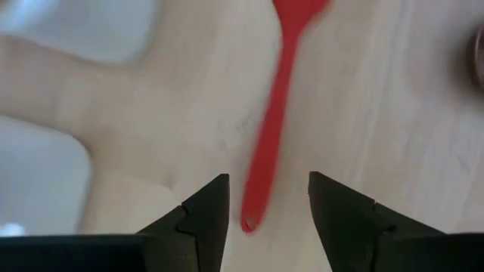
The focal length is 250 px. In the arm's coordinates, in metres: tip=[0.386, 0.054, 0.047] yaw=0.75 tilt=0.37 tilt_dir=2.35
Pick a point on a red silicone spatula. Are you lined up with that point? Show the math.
Red silicone spatula: at (262, 167)
Where the gripper would land: (260, 168)
Offset right in the picture ~ 0.001 m
Offset up in the picture ~ 0.001 m
Picture right, in the arm's axes = (cos(yaw), sin(yaw)) = (cos(0.75), sin(0.75)) = (0.732, 0.682)
Picture up, in the arm's axes = (-sin(yaw), cos(yaw)) = (-0.682, 0.732)
Move = offset right * picture right + offset up * picture up = 0.001 * (0.732, 0.682) + 0.001 * (-0.682, 0.732) = (0.000, 0.001) m
Target = tip + move = (0.386, 0.054) + (0.000, 0.001) = (0.386, 0.055) m
Distance to move = sqrt(0.000**2 + 0.001**2) = 0.001 m
Lined up (within 0.02 m)? 0.001 < 0.02, so yes
